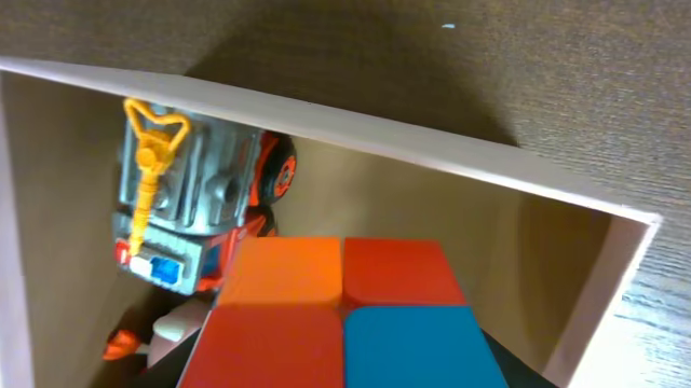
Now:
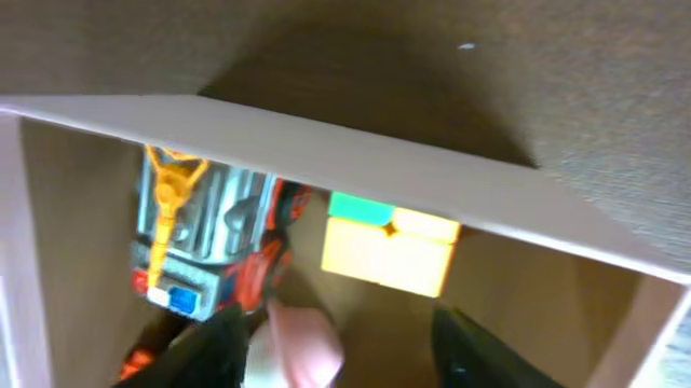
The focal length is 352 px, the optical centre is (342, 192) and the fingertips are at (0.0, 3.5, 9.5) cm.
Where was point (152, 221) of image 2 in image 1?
[134, 190]
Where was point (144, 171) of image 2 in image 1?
[126, 139]
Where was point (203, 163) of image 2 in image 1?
[184, 126]
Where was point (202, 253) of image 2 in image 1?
[185, 222]
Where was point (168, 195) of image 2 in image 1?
[150, 160]
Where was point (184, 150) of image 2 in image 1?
[163, 102]
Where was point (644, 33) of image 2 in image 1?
[619, 11]
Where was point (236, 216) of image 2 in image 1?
[219, 184]
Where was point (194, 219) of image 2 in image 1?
[176, 187]
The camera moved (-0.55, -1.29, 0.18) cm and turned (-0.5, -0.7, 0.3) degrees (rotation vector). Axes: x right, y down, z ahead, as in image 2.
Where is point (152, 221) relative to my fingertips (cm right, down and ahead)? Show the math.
Match in image 1: (134, 190)
Lens distortion: small
Without the rotation = (134, 190) rotated by (0.5, 0.7, -0.3) degrees = (140, 188)
Disparity in y = 188 - 221 = -33 px
Pixels from centre = 188 - 192 = -4 px
Depth = (focal length * move down - pixels from centre * move ahead) / disparity = (352 * (-1.29) - (-4) * 0.18) / (-33) = (-454.08 - (-0.72)) / (-33) = -453.36 / (-33) = 13.7 cm
Right of the camera = (x - centre x) * depth / focal length = (152 - 342) * 13.7 / 352 = -7.4 cm
Down from the camera = (y - centre y) * depth / focal length = (221 - 192) * 13.7 / 352 = 1.1 cm
From the fingertips = (right, down, depth) - fingertips = (-7.4, 1.1, 13.7) - (0.0, 3.5, 9.5) = (-7.4, -2.4, 4.2) cm
Between the fingers? no
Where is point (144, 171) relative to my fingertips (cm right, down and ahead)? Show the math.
Match in image 1: (126, 139)
Lens distortion: small
Without the rotation = (126, 139) rotated by (0.5, 0.7, -0.3) degrees = (131, 137)
Disparity in y = 137 - 171 = -34 px
Pixels from centre = 137 - 192 = -55 px
Depth = (focal length * move down - pixels from centre * move ahead) / disparity = (352 * (-1.29) - (-55) * 0.18) / (-34) = (-454.08 - (-9.9)) / (-34) = -444.18 / (-34) = 13.1 cm
Right of the camera = (x - centre x) * depth / focal length = (144 - 342) * 13.1 / 352 = -7.4 cm
Down from the camera = (y - centre y) * depth / focal length = (171 - 192) * 13.1 / 352 = -0.8 cm
From the fingertips = (right, down, depth) - fingertips = (-7.4, -0.8, 13.1) - (0.0, 3.5, 9.5) = (-7.4, -4.3, 3.6) cm
Between the fingers? no
